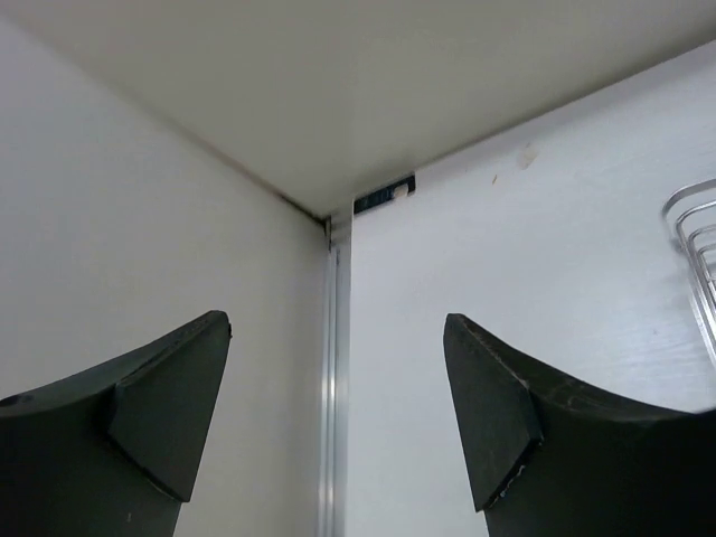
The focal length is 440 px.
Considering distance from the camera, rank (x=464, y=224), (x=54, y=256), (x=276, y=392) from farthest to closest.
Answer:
(x=276, y=392) > (x=464, y=224) > (x=54, y=256)

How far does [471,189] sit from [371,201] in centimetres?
16.4

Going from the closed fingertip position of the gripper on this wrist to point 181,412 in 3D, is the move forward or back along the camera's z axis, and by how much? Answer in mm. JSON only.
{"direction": "back", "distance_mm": 39}

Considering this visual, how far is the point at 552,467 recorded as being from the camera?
0.224 ft

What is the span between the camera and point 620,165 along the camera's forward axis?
447 millimetres

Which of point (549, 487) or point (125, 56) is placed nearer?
point (549, 487)

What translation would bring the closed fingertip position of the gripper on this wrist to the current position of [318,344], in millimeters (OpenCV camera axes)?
(-44, 96, 546)

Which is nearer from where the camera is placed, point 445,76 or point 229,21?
point 229,21

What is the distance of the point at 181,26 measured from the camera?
44.0 cm

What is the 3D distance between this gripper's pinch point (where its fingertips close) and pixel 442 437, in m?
0.370

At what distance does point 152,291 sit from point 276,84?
0.908 feet

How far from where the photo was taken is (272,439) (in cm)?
58.1

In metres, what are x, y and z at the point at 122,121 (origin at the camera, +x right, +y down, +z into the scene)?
(-0.269, -0.179, 0.516)

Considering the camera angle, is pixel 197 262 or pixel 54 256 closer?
pixel 54 256

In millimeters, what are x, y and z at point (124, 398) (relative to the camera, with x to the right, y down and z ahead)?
(-43, 24, 84)

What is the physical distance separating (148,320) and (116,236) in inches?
3.85

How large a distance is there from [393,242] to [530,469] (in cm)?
53.9

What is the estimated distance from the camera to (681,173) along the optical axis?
40.8 cm

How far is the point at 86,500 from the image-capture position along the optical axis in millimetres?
73

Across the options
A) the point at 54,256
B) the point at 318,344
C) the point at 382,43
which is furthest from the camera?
the point at 318,344

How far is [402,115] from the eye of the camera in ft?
1.795

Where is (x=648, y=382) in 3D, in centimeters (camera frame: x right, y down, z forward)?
(25.4, 9.3, 36.9)

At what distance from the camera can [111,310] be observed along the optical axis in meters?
0.453

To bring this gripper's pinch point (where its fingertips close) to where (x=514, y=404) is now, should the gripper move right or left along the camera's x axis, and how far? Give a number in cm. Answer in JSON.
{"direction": "right", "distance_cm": 3.7}

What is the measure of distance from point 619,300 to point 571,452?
16.00 inches

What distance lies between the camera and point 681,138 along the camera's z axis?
41.9 centimetres
